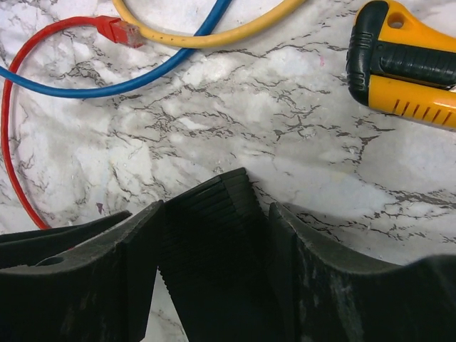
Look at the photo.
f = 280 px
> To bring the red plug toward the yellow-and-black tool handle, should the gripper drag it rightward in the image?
yes
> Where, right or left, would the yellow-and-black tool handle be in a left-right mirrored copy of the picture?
left
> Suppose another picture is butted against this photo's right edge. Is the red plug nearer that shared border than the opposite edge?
no
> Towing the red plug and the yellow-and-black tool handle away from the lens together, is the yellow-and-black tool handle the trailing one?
yes
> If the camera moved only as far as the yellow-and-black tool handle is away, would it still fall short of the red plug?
yes
